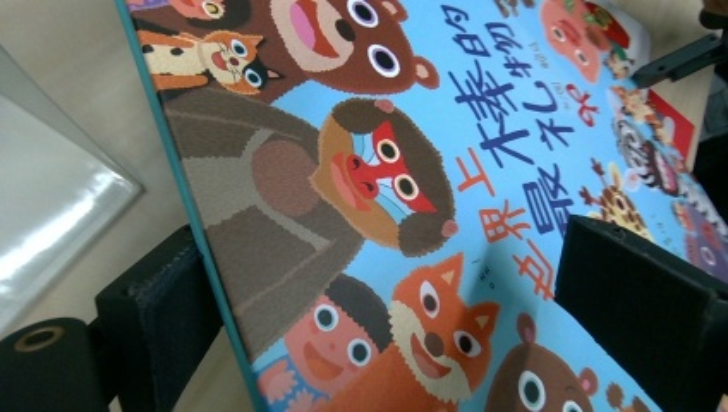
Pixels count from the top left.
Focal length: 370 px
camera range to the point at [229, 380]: 13.7 cm.
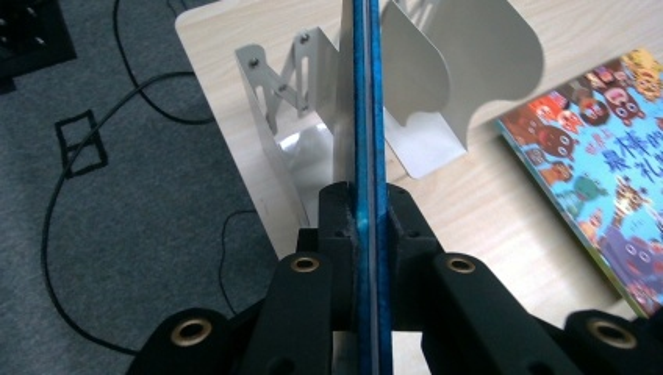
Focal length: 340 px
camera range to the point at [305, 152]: 41.1 cm.
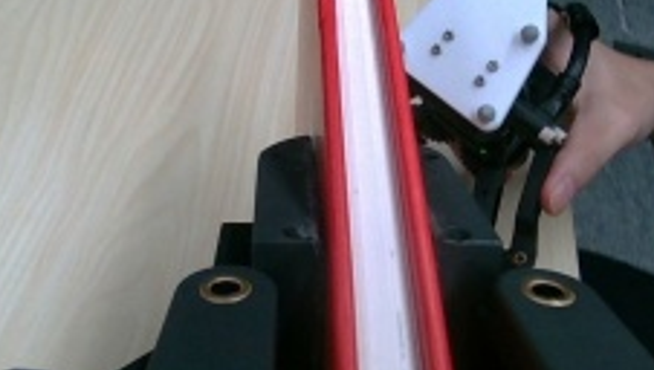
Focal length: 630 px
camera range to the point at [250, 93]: 40.8 cm.
